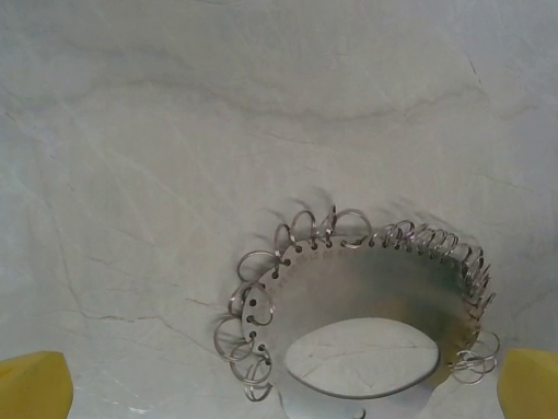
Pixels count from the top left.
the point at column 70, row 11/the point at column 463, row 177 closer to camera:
point at column 70, row 11
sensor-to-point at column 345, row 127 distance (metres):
0.255
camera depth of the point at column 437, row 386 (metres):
0.288
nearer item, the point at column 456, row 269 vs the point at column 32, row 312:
point at column 32, row 312
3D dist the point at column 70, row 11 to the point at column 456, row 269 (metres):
0.268
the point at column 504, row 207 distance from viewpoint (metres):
0.308
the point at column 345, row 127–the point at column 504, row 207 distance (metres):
0.143
